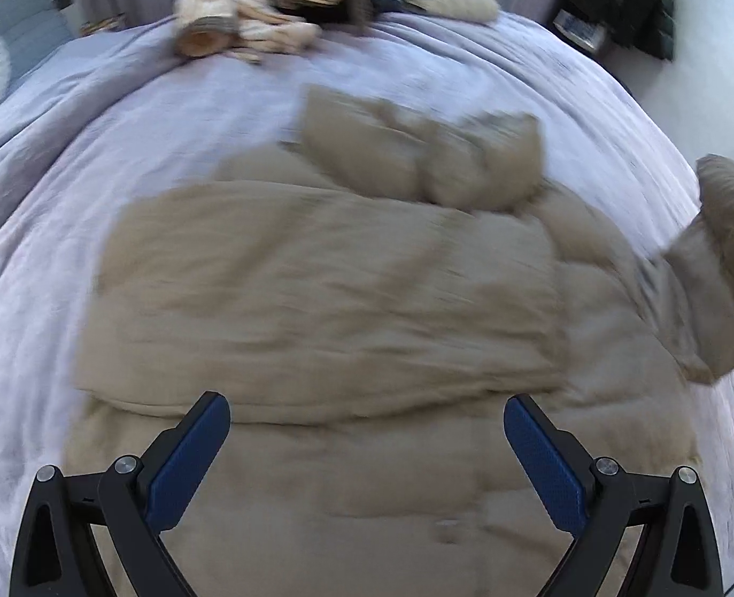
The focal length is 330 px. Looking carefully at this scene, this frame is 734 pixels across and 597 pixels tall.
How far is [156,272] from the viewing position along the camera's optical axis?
0.631 ft

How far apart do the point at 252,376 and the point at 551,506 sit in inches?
6.17

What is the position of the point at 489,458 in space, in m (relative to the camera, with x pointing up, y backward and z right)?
(-0.093, -0.169, 0.072)

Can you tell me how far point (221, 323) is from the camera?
18.2 centimetres

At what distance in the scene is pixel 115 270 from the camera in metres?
0.20

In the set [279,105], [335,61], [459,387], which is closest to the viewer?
[459,387]

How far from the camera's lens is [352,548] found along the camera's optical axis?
0.449 ft

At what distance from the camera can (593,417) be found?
0.590ft

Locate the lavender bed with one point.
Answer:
(41, 266)

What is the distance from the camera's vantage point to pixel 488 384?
18.9cm

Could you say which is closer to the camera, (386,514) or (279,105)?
(386,514)

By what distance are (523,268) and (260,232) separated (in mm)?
179

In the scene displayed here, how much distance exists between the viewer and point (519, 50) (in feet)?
1.86

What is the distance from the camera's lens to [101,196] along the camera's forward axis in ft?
0.91

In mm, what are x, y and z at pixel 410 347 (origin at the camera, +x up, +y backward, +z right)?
(-29, -189, 25)

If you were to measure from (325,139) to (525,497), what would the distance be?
28.4 centimetres

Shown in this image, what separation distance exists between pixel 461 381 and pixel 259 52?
23.05 inches

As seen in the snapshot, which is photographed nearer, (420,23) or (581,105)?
(581,105)
